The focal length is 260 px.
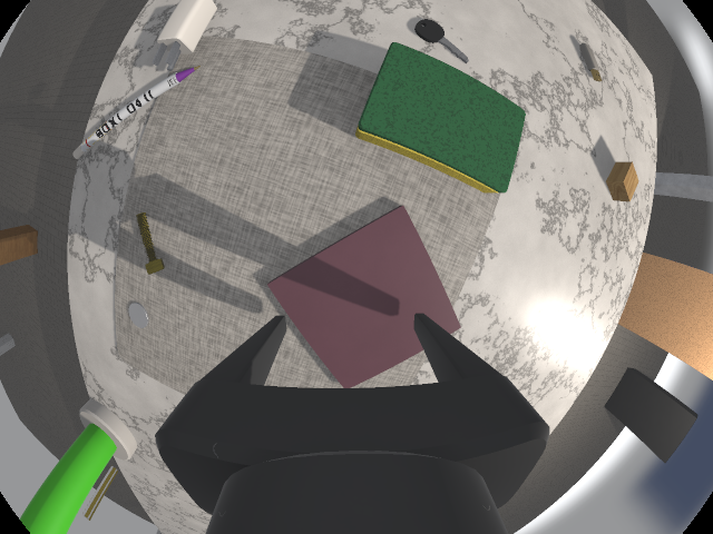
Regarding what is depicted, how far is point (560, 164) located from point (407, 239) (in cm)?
15.3

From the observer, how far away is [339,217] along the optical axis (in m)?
0.153

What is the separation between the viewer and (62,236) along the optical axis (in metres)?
0.720

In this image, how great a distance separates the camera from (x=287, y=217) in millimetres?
150

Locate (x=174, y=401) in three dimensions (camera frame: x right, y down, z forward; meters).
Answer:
(-0.168, 0.124, 0.179)

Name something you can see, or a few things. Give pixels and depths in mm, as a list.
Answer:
- block [623,181]: 142 mm
- bolt [149,246]: 138 mm
- sponge [442,119]: 120 mm
- charger [186,32]: 94 mm
- coin [138,315]: 153 mm
- pen [132,109]: 113 mm

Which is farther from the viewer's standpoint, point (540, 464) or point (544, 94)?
point (540, 464)

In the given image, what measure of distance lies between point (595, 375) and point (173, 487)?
7.548ft

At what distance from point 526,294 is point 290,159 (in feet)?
0.653

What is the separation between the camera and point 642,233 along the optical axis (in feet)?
0.601

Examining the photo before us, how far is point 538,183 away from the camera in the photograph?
159 millimetres

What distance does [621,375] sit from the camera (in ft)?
4.332

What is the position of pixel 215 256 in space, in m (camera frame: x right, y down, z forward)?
(-0.090, -0.007, 0.151)

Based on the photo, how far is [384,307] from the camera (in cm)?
16.2

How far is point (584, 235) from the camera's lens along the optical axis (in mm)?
174

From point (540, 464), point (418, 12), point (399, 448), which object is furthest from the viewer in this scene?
point (540, 464)

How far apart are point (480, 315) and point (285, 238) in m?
0.148

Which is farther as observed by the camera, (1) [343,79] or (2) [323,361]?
(2) [323,361]
